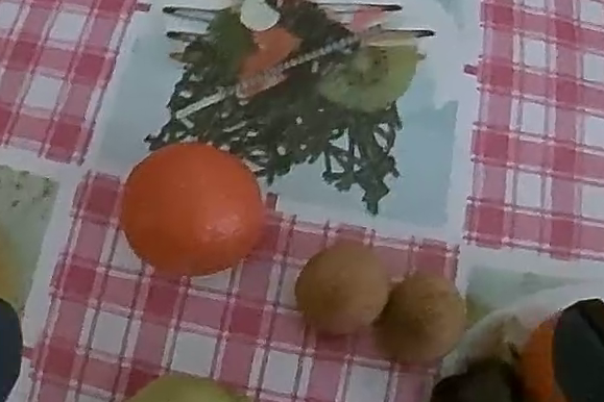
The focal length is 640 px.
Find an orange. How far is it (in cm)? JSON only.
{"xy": [191, 209], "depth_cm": 16.1}
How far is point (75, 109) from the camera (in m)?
0.205
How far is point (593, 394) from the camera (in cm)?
8.8
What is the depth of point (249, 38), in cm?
21.8
